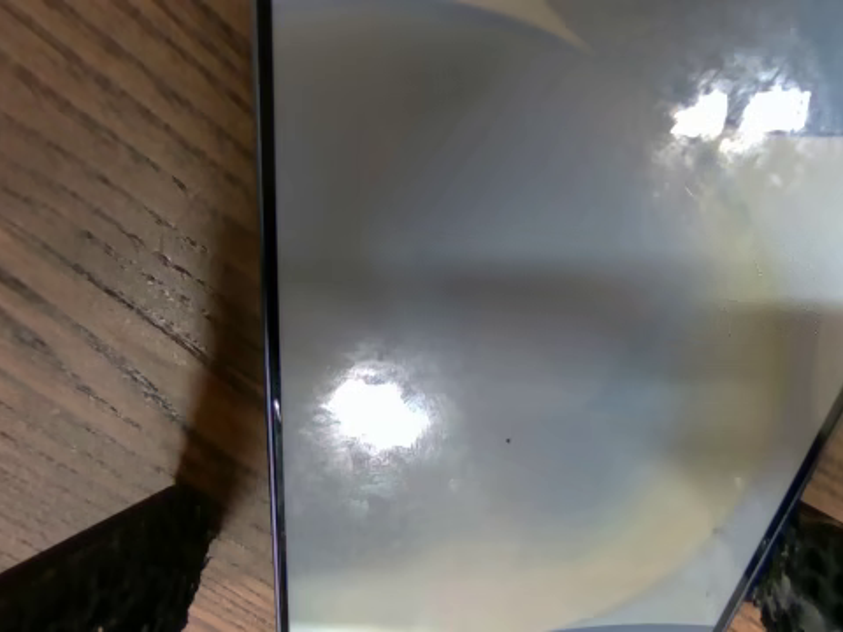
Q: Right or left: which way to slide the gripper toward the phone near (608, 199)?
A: right
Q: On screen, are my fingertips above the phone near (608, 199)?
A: no
